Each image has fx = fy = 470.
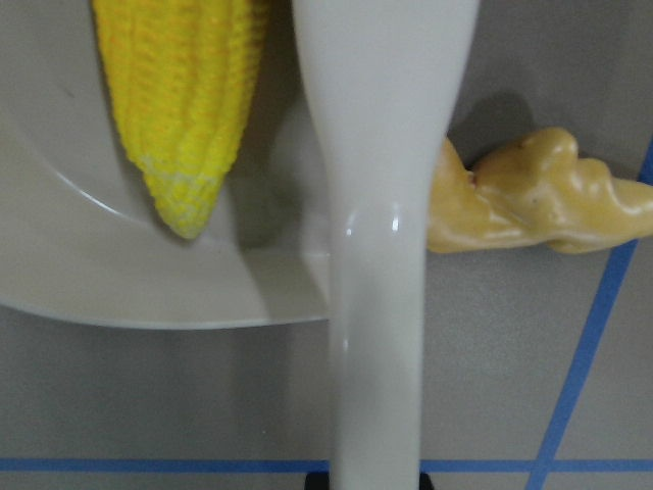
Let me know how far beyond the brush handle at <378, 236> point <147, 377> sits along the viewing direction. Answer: Approx. 0.14 metres.
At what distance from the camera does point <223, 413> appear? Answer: Approx. 0.24 metres.
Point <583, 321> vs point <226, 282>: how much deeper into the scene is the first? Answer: Approx. 0.04 metres.
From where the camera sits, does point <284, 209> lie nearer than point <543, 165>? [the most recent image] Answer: Nope.
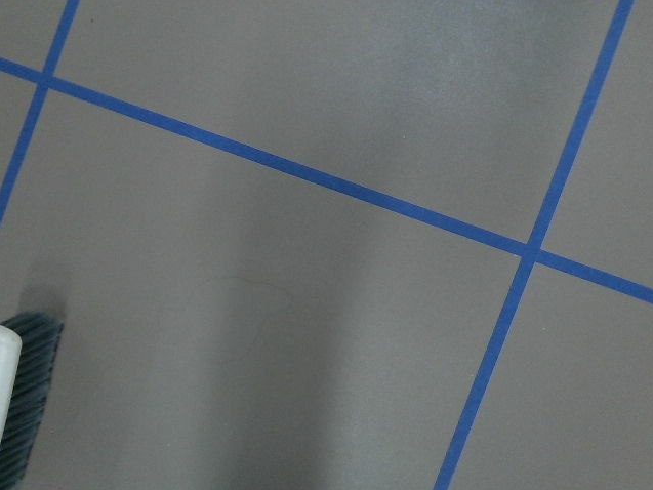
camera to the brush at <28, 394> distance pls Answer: Approx. 0.37 metres.
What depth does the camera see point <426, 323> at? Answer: Approx. 0.36 metres.
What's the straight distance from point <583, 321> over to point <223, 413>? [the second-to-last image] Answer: Approx. 0.18 metres.
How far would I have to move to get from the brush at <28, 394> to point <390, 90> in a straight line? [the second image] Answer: Approx. 0.37 metres.
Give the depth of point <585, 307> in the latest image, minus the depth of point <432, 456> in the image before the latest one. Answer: 0.09 metres.
